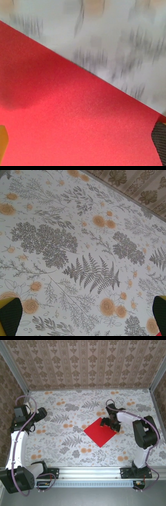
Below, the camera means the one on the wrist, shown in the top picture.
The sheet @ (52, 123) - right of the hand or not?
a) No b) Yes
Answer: a) No
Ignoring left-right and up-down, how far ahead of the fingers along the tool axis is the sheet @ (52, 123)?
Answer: 7mm
